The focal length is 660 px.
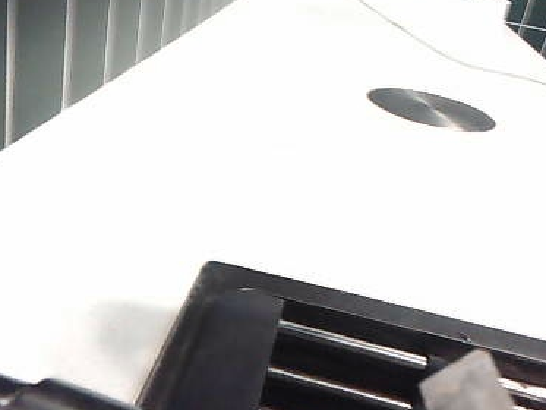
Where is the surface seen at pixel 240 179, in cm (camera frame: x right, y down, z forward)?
(-2.7, -2.1, 54.8)

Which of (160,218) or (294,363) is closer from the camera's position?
(294,363)

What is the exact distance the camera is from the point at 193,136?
0.616 metres

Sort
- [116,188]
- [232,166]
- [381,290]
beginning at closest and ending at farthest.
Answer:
1. [381,290]
2. [116,188]
3. [232,166]

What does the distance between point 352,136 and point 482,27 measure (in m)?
1.044

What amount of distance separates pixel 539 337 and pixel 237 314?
7.51 inches

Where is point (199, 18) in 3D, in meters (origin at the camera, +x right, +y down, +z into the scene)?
(-0.087, -0.221, 0.782)

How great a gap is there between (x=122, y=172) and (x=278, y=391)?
8.59 inches

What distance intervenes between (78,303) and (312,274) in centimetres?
15.0

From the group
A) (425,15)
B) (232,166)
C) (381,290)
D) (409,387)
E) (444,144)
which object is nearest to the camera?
(409,387)

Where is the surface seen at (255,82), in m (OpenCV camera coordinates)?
(-0.022, -0.152, 0.821)

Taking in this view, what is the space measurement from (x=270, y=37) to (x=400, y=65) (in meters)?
0.214

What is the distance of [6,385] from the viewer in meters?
0.173

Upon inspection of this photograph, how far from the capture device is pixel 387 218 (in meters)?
0.531

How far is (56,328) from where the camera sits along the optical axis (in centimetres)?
33.7

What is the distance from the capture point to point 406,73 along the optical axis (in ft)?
3.357

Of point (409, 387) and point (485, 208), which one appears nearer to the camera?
point (409, 387)

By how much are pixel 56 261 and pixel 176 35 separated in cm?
37.5

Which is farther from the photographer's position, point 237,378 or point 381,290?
point 381,290

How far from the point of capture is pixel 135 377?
314 millimetres

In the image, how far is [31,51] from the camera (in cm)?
37.8

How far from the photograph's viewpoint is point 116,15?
1.650ft

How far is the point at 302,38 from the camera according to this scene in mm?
1099
